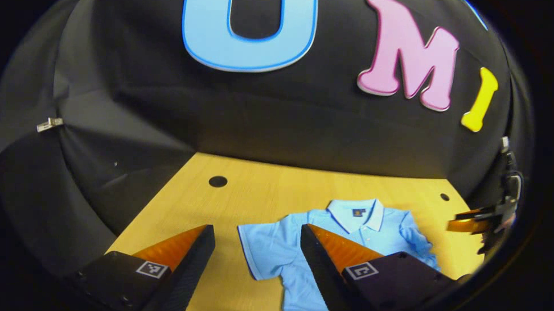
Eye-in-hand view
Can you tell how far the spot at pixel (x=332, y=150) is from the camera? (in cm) 49.8 cm
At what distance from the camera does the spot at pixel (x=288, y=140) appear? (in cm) 48.5 cm
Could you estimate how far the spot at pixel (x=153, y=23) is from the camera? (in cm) 24.2 cm
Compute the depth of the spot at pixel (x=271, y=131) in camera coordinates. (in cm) 46.6 cm
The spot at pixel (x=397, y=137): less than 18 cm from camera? No
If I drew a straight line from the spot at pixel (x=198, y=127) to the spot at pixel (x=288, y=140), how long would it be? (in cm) 25.3 cm
